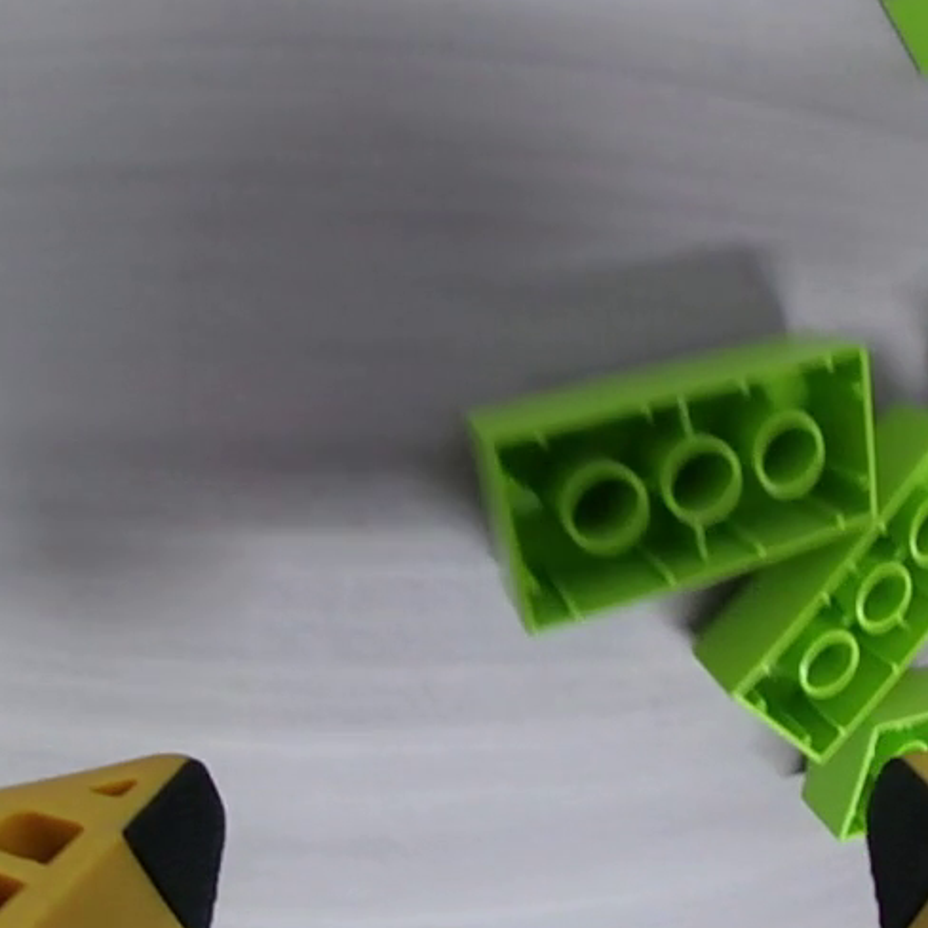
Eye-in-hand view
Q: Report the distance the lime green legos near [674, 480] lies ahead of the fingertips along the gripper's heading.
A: 5.2 centimeters
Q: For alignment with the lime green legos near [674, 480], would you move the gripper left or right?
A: Right
